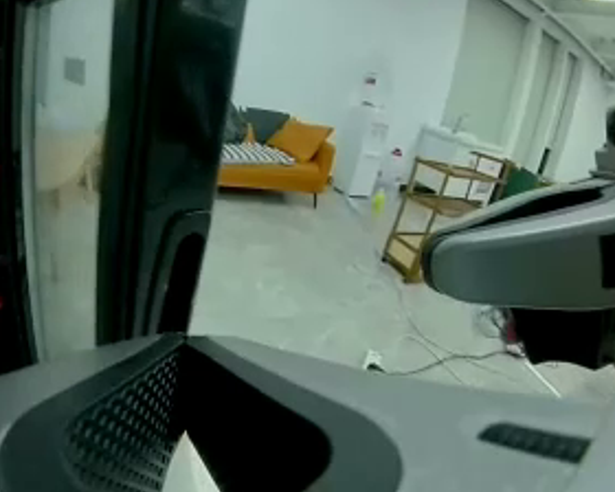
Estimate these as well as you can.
- what is distance of the point at [473, 34] to the camera
In metres, please. No need to be exact. Return JSON.
- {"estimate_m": 3.4}
- Which one is more distant from the lens: the point at [414, 317] or the point at [288, 58]? Return JSON.
- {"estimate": "point at [288, 58]"}
- ok so the point at [376, 260] and the point at [282, 80], which one is further away from the camera in this shot
Return JSON.
- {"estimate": "point at [282, 80]"}
- Find the depth of the point at [304, 1]. In metres, please. No need to be exact. Return JSON.
- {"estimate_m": 2.4}
